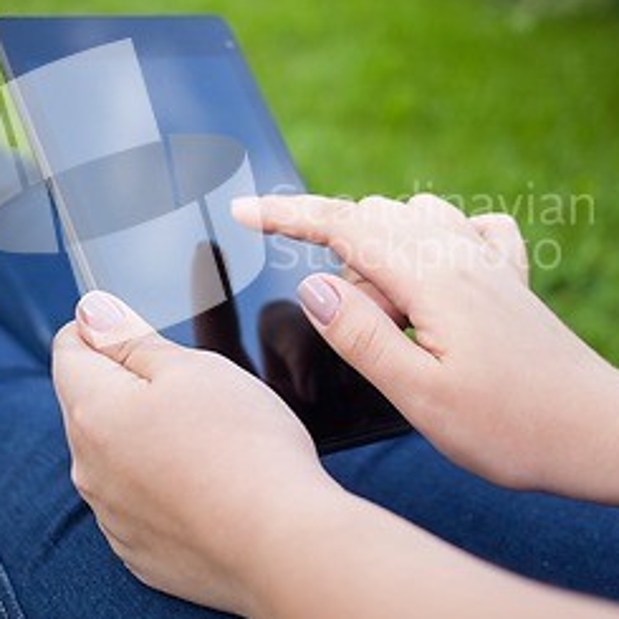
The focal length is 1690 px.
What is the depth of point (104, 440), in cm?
50.7
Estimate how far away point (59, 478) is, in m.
0.585
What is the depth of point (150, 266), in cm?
62.3
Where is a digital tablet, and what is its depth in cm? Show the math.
Position in the image: (173, 198)
Opposite edges: (51, 16), (354, 440)
Size in pixels = √((354 - 51)² + (440 - 16)²) = 521 px
Physical size ≈ 20.0 cm
Distance = focal length × physical size / size in pixels = 1690 × 20.0 / 521 = 64.9 cm
